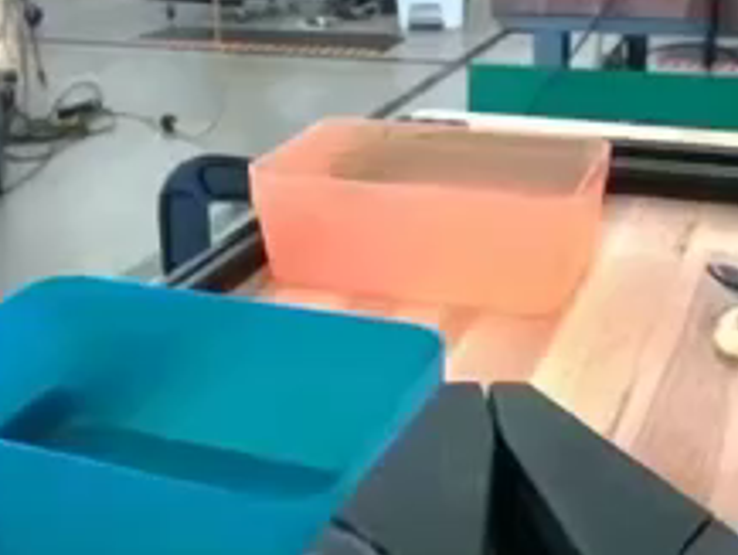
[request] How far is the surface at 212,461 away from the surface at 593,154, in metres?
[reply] 0.306
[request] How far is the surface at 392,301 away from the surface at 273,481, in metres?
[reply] 0.178
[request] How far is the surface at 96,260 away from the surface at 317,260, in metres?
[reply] 2.509
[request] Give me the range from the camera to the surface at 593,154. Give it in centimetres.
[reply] 64.2
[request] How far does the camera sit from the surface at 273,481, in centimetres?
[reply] 44.6
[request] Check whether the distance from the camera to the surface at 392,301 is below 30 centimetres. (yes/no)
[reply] no
